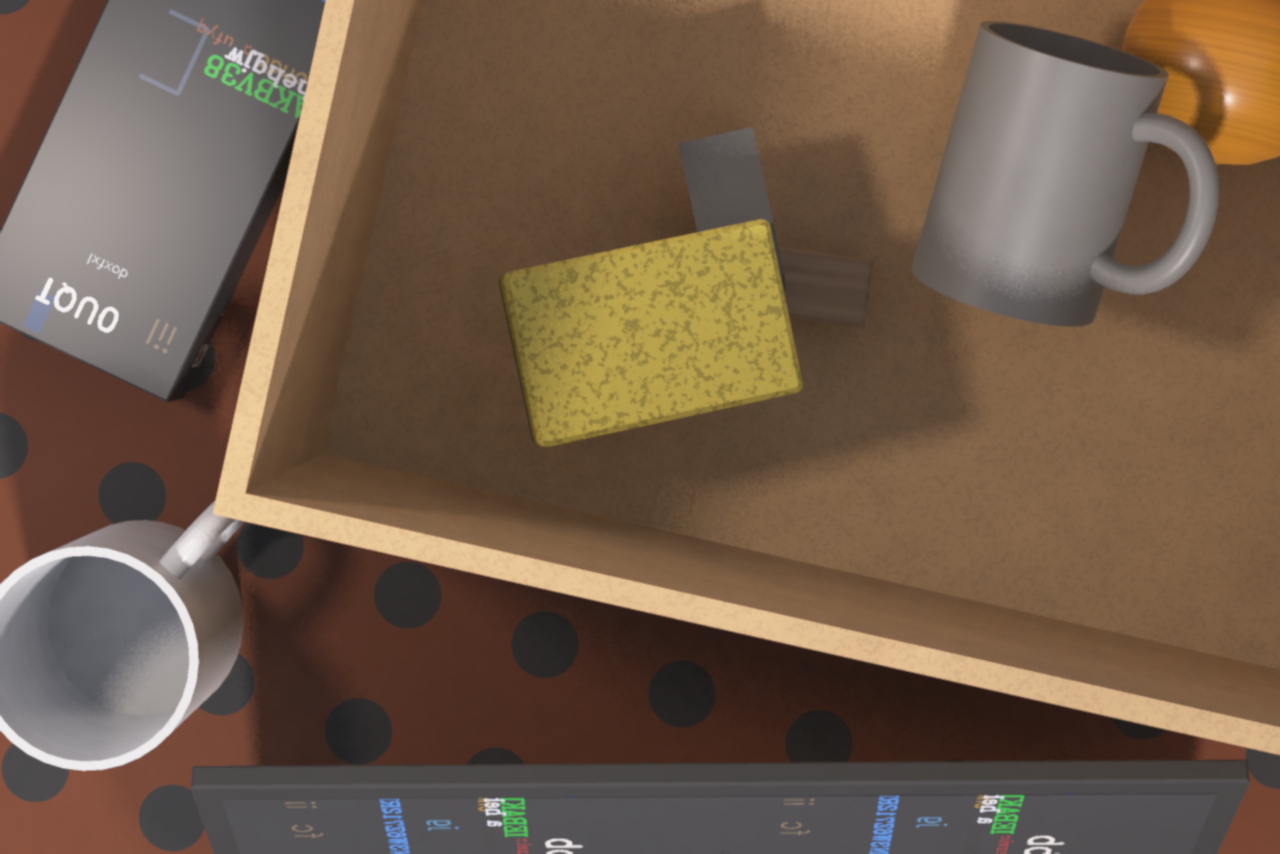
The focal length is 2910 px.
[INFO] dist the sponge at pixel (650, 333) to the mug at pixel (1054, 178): 148mm.
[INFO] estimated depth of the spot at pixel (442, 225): 1094mm.
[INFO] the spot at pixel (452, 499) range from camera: 1025mm.
